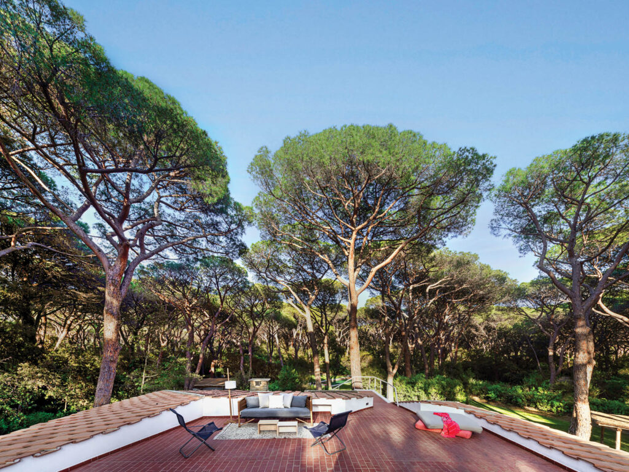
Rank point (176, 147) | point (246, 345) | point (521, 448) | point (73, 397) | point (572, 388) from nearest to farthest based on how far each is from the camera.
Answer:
point (521, 448) → point (176, 147) → point (73, 397) → point (572, 388) → point (246, 345)

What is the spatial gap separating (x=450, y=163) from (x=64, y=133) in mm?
11789

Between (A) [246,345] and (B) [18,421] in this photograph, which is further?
(A) [246,345]

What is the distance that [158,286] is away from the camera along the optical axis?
49.3 feet

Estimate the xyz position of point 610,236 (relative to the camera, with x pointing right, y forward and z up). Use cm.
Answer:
(1242, 1054, -4)

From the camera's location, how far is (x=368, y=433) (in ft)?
16.3

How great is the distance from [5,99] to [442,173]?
41.6ft

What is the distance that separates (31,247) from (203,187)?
5959 mm

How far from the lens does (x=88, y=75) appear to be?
5594 mm

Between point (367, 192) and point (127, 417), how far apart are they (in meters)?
9.71

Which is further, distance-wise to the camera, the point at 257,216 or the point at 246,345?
the point at 246,345

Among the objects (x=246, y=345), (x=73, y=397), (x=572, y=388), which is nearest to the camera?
(x=73, y=397)

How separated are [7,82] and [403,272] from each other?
54.4 feet

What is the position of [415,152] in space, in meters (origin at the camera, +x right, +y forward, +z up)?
(3.66, 9.10, 3.04)

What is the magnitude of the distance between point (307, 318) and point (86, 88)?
11.8 metres

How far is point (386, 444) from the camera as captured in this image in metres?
4.41

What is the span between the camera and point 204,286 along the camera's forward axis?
52.0 feet

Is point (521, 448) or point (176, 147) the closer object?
point (521, 448)

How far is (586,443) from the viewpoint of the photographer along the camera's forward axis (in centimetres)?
406

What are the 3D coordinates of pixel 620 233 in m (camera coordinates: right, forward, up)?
(12.84, 10.56, 0.09)

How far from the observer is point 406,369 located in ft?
50.0

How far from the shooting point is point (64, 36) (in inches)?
207

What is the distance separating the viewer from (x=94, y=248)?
7227 millimetres
